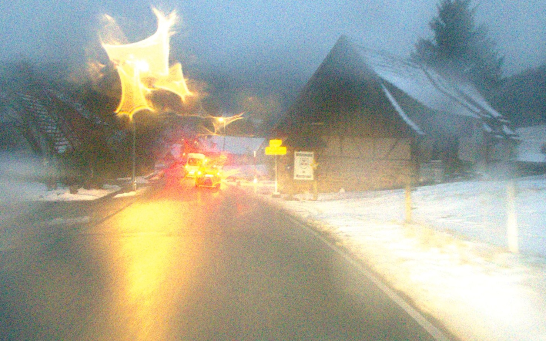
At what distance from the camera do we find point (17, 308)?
6.64m

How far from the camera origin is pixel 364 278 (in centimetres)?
840

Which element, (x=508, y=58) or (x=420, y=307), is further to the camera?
(x=508, y=58)

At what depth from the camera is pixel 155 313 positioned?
6406 millimetres

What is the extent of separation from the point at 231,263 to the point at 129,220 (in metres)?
8.53

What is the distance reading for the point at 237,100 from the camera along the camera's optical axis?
3081 centimetres

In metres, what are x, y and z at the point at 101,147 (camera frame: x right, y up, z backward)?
(-10.69, 1.36, -37.82)

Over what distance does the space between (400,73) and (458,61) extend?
73.1ft

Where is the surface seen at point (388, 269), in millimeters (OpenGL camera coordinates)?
(1716, -1410, -8853)

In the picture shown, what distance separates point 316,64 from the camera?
3414cm

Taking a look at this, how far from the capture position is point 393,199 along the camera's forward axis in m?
22.2

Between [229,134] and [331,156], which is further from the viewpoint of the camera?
[331,156]

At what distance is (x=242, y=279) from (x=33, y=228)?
31.5ft

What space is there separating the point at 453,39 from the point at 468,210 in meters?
45.2

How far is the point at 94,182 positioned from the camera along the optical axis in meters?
41.7

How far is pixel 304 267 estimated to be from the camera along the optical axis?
9127 mm

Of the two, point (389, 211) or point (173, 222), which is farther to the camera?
point (389, 211)

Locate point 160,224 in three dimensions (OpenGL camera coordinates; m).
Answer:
(-2.97, -1.36, -15.92)

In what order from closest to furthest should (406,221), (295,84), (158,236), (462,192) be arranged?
(158,236)
(406,221)
(462,192)
(295,84)

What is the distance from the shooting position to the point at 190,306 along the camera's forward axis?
6670 millimetres

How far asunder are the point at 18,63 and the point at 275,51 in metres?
14.7

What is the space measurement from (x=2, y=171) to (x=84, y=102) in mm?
12409

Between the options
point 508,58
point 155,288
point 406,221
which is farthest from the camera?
point 508,58
